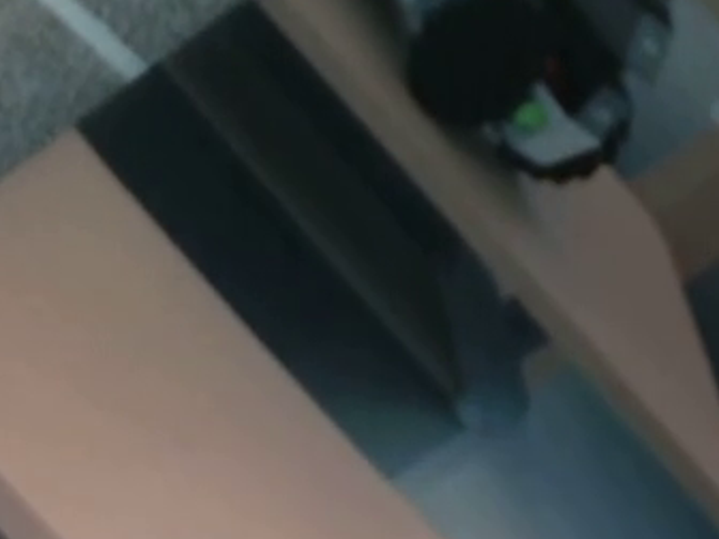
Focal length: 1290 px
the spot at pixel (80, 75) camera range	0.14m
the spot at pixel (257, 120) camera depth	0.13m
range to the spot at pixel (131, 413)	0.13m
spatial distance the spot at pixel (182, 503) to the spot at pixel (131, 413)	0.01m
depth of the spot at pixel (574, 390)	0.12m
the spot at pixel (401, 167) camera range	0.13m
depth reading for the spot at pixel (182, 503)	0.13m
